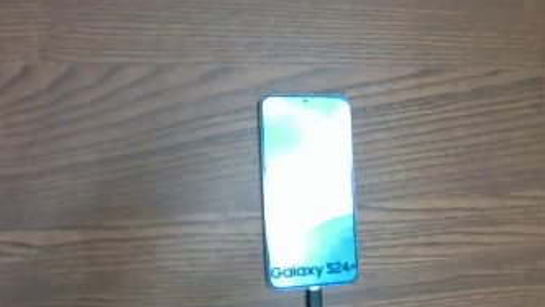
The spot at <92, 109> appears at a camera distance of 44cm.
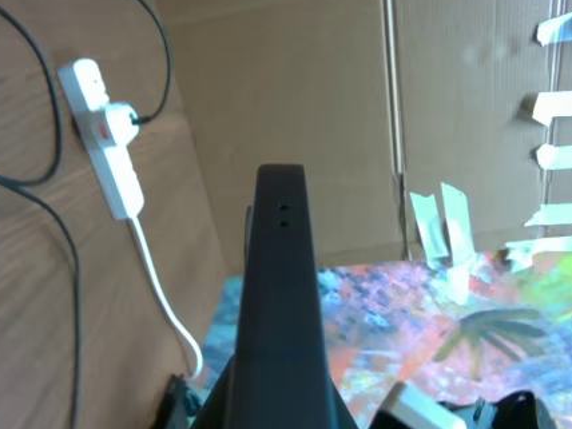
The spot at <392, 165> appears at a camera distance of 96cm.
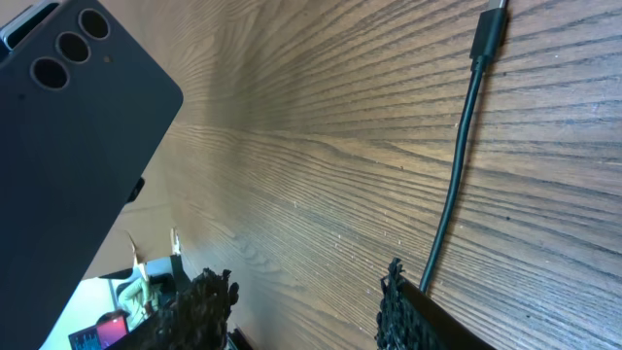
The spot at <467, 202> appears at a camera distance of 17cm.
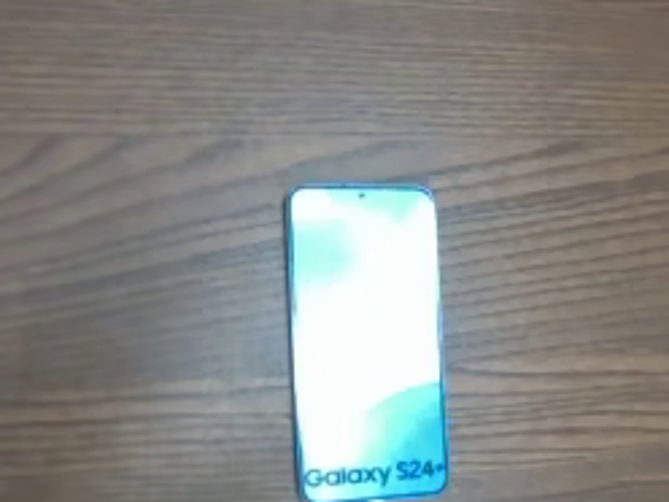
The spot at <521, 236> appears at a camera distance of 47cm.
